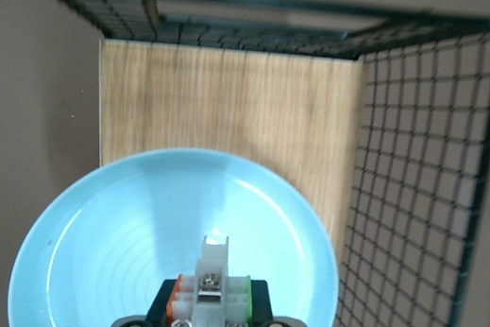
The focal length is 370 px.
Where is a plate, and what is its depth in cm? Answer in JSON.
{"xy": [126, 229], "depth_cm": 21.1}
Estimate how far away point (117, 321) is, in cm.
13.0
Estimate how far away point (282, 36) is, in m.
0.175
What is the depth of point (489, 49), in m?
0.401
